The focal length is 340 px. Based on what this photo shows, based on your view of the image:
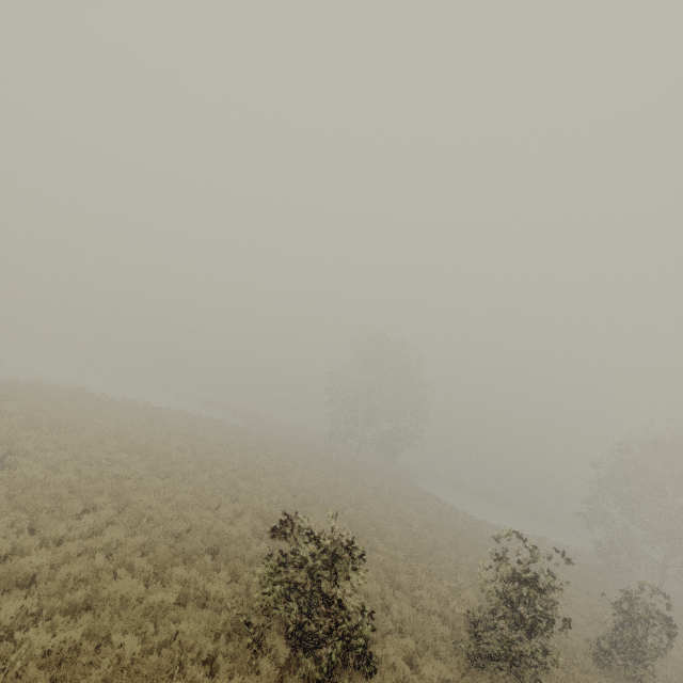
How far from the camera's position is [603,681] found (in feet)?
37.5

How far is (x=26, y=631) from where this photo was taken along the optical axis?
6.31m

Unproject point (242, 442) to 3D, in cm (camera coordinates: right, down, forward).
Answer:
(-821, 838, 2839)

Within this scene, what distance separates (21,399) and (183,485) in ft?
35.2

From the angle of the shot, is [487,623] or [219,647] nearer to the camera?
[219,647]

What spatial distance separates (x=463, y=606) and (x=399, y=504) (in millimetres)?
14215

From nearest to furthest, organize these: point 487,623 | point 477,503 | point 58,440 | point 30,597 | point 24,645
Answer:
point 24,645 → point 30,597 → point 487,623 → point 58,440 → point 477,503

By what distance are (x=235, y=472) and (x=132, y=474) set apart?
6378 millimetres

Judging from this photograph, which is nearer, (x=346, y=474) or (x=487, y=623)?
(x=487, y=623)

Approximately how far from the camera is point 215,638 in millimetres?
7723

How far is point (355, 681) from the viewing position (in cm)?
739

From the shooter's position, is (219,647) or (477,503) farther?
(477,503)

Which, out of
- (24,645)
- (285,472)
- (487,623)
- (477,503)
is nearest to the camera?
(24,645)

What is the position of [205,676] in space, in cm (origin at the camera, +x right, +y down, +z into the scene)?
(-259, 637, 650)

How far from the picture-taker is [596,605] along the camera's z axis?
762 inches

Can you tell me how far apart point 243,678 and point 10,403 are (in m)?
17.8

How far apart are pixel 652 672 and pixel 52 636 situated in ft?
58.0

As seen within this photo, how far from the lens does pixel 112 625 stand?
21.6 ft
